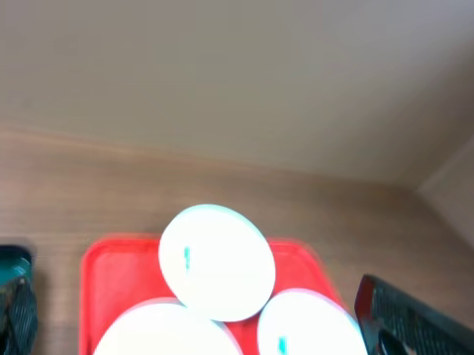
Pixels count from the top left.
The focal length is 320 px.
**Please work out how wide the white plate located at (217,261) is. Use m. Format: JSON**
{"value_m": 0.184}

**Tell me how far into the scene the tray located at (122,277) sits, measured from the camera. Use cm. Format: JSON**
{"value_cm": 44.9}

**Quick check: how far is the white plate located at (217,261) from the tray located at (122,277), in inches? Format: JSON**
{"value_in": 6.0}

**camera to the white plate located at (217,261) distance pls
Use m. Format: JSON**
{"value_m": 0.514}

